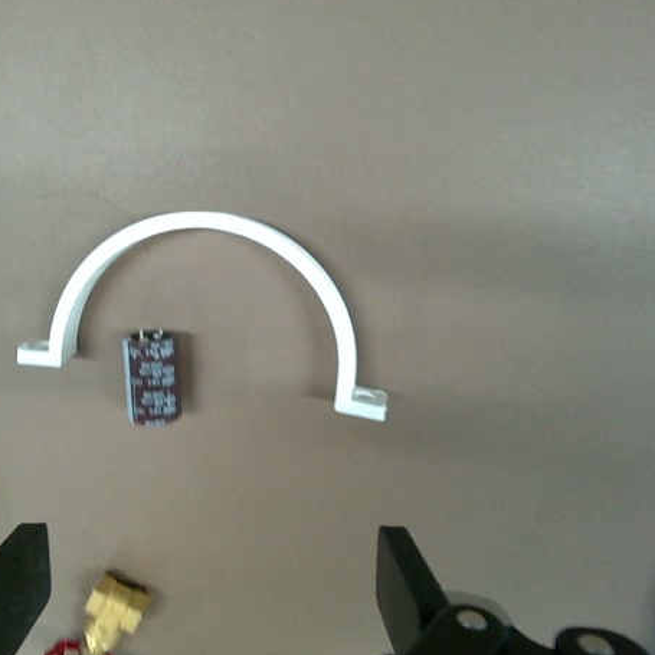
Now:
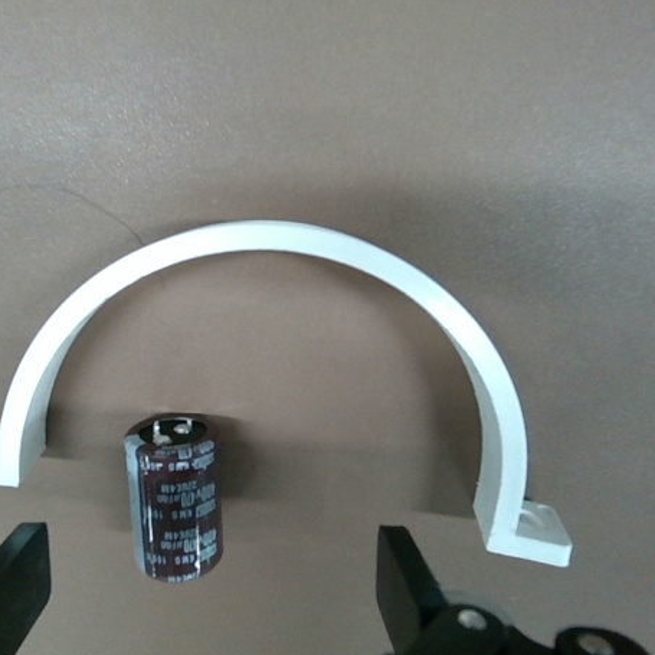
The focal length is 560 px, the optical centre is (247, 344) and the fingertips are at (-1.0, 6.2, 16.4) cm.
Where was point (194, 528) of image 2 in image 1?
[161, 391]
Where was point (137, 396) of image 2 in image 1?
[132, 319]
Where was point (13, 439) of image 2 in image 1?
[58, 337]
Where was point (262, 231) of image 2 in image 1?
[204, 217]
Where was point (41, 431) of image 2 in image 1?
[74, 337]
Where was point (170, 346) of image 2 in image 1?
[152, 288]
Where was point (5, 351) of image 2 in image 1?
[53, 288]
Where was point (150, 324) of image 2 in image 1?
[140, 273]
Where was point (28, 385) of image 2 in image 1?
[66, 307]
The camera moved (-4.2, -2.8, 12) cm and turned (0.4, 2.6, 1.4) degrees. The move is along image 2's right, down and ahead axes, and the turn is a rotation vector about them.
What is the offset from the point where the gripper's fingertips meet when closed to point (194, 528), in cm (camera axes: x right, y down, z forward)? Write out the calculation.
Same point in image 1: (161, 391)
Lens distortion: small
Corrected for the turn = (161, 391) rotated by (-0.4, -2.6, -1.4) degrees = (136, 398)
Disparity in y = 398 - 528 = -130 px
Pixels from centre = 398 - 344 = 54 px
Depth = (focal length * move down - pixels from centre * move ahead) / disparity = (560 * (-2.8) - 54 * 12) / (-130) = (-1568 - 648) / (-130) = -2216 / (-130) = 17.0 cm
Right of the camera = (x - centre x) * depth / focal length = (194 - 247) * 17.0 / 560 = -1.6 cm
Down from the camera = (y - centre y) * depth / focal length = (528 - 344) * 17.0 / 560 = 5.6 cm
From the fingertips = (right, down, depth) - fingertips = (-1.6, 5.6, 17.0) - (-1.0, 6.2, 16.4) = (-0.6, -0.6, 0.6) cm
Would closing now pinch that exact spot? maybe
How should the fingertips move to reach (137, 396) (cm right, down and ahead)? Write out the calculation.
Same point in image 1: (132, 319)
Lens distortion: small
Corrected for the turn = (132, 319) rotated by (-0.4, -2.6, -1.4) degrees = (105, 326)
Disparity in y = 326 - 396 = -70 px
Pixels from centre = 326 - 344 = -18 px
Depth = (focal length * move down - pixels from centre * move ahead) / disparity = (560 * (-2.8) - (-18) * 12) / (-70) = (-1568 - (-216)) / (-70) = -1352 / (-70) = 19.3 cm
Right of the camera = (x - centre x) * depth / focal length = (137 - 247) * 19.3 / 560 = -3.8 cm
Down from the camera = (y - centre y) * depth / focal length = (396 - 344) * 19.3 / 560 = 1.8 cm
From the fingertips = (right, down, depth) - fingertips = (-3.8, 1.8, 19.3) - (-1.0, 6.2, 16.4) = (-2.8, -4.4, 2.9) cm
Would closing now pinch that exact spot? no
